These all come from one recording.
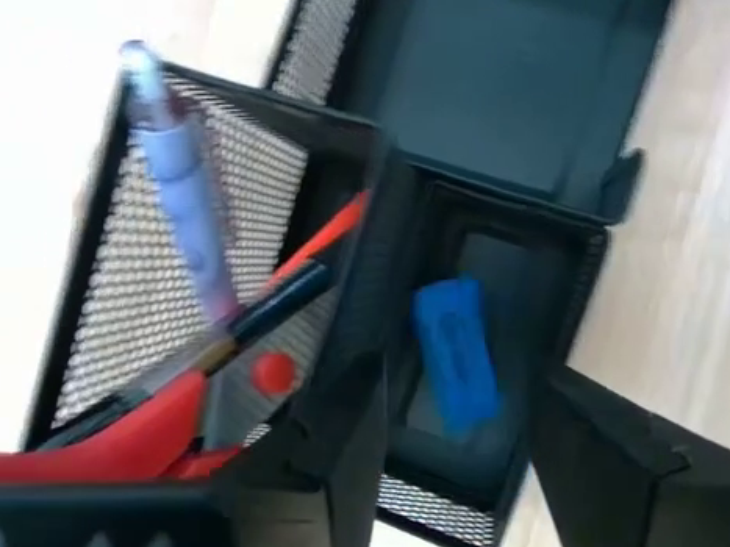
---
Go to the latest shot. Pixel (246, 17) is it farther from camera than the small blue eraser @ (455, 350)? yep
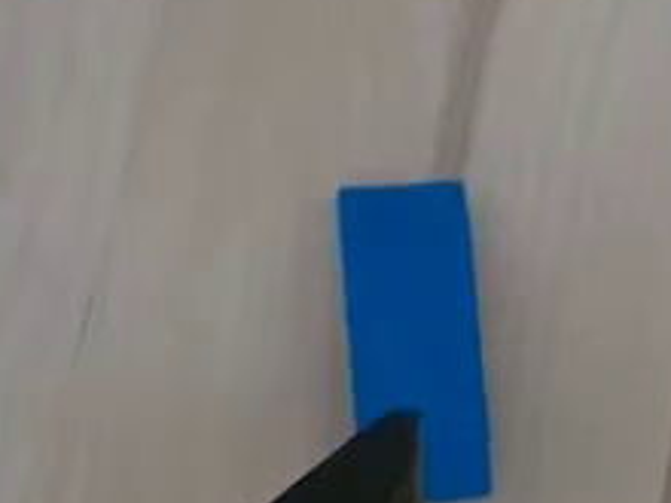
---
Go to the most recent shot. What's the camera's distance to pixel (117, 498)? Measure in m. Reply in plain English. About 0.157 meters.
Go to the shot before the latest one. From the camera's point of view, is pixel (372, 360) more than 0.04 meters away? yep
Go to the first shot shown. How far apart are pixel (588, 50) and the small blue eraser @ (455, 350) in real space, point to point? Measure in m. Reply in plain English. Straight line: 0.112 meters.
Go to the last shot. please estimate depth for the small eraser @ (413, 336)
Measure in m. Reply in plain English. Roughly 0.152 meters.
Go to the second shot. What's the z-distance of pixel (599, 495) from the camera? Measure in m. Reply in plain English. About 0.154 meters from the camera.
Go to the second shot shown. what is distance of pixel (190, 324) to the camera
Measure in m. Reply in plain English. It's about 0.159 meters away.
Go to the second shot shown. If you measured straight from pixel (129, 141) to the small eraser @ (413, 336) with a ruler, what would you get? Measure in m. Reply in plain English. Straight line: 0.054 meters.
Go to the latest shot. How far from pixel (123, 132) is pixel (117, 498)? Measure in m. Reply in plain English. ~0.057 meters
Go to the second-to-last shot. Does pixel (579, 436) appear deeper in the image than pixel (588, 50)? nope
